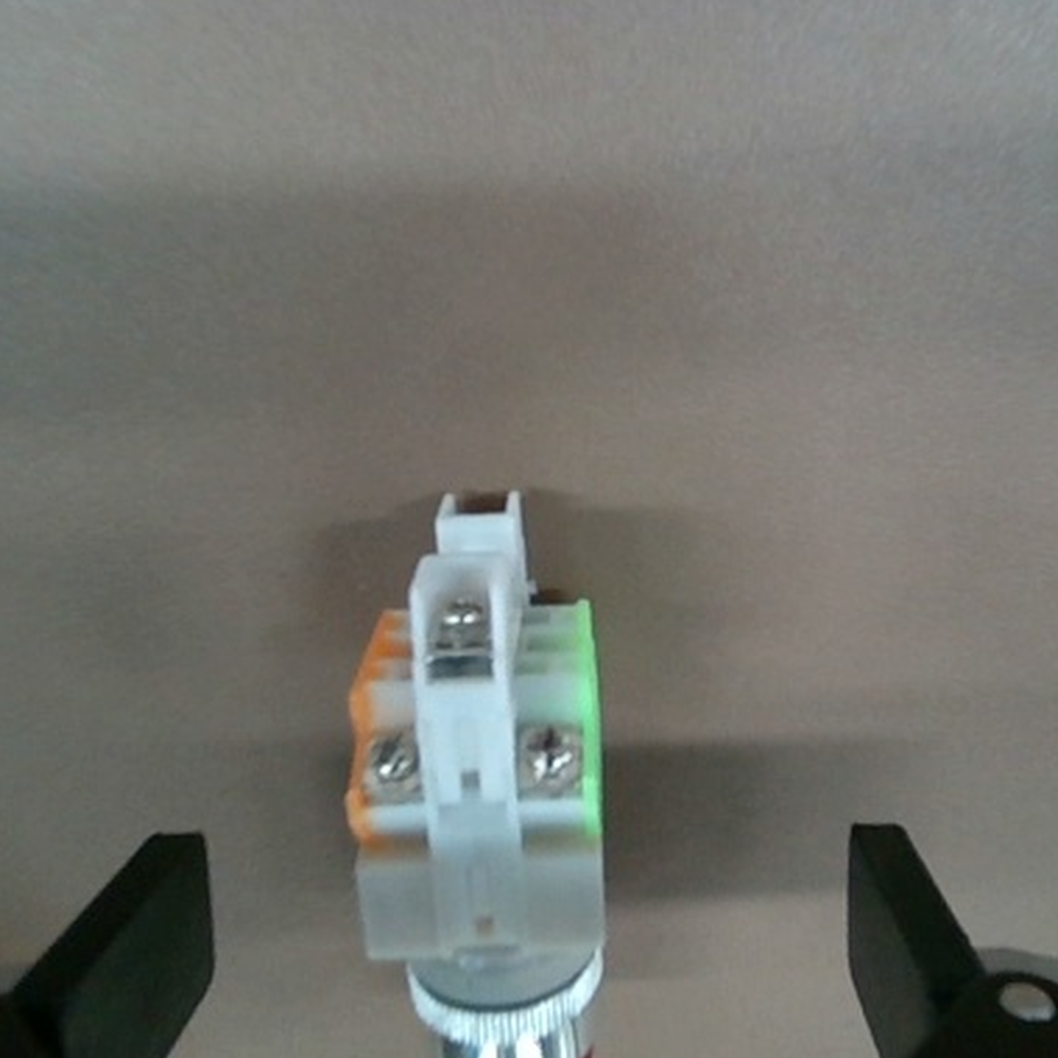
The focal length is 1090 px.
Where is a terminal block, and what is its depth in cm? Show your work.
Position in the image: (473, 794)
Opposite edges: (347, 801), (598, 794)
Apparent size = √((598 - 347)² + (801 - 794)²) = 251 px
Actual size ≈ 3.0 cm
Depth = focal length × actual size / apparent size = 1090 × 3.0 / 251 = 13.0 cm
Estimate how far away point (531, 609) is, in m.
0.15
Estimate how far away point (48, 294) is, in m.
0.14
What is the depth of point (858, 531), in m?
0.15
